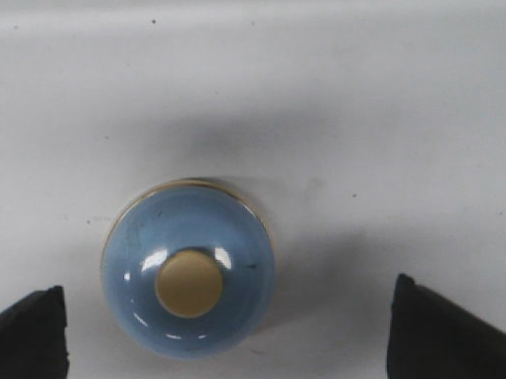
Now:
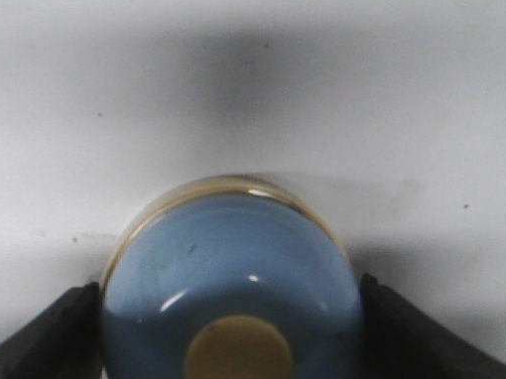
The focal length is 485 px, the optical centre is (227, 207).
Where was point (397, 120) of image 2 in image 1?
[305, 138]
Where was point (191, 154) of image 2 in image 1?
[168, 162]
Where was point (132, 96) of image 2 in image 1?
[128, 125]
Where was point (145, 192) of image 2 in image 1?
[137, 189]
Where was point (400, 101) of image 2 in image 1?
[306, 126]
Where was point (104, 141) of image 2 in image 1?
[109, 155]
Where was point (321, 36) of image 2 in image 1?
[252, 84]
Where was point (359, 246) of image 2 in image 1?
[284, 224]
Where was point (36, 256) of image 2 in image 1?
[61, 234]
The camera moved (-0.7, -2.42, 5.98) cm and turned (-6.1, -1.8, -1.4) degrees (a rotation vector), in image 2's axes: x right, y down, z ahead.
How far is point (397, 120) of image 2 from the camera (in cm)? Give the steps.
Same point in image 1: (305, 138)
Lens distortion: small
Corrected for the turn = (305, 138) rotated by (6.1, 1.8, 1.4) degrees = (325, 86)
Disparity in x = 325 - 397 = -72 px
Pixels from centre = 325 - 227 = 98 px
Depth = (focal length × move right - pixels from centre × move ahead) / disparity = (485 × (-0.7) - 98 × 5.98) / (-72) = (-339.5 - 586.04) / (-72) = -925.54 / (-72) = 12.9 cm
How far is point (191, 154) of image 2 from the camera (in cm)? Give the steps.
Same point in image 1: (168, 162)
Lens distortion: small
Corrected for the turn = (168, 162) rotated by (6.1, 1.8, 1.4) degrees = (184, 108)
Disparity in y = 108 - 154 = -46 px
Pixels from centre = 108 - 207 = -99 px
Depth = (focal length × move down - pixels from centre × move ahead) / disparity = (485 × (-2.42) - (-99) × 5.98) / (-46) = (-1173.7 - (-592.02)) / (-46) = -581.68 / (-46) = 12.6 cm
